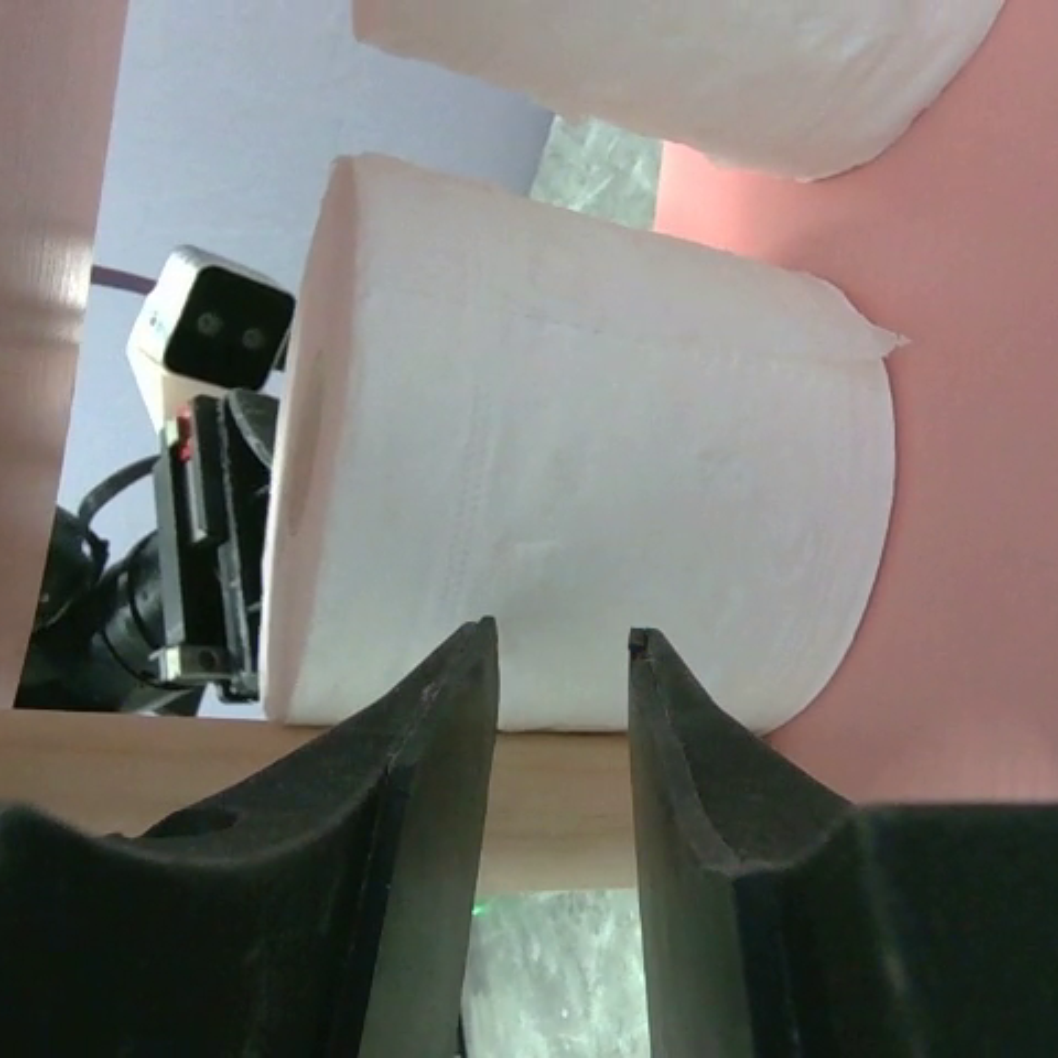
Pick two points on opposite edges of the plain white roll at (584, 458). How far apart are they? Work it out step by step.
Physical size ≈ 9.1 cm
Opposite edges: (558, 728), (607, 223)
Size in pixels = √((607 - 558)² + (728 - 223)²) = 507 px
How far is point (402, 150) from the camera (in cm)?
54.2
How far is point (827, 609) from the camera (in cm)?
17.8
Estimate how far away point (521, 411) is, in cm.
14.4
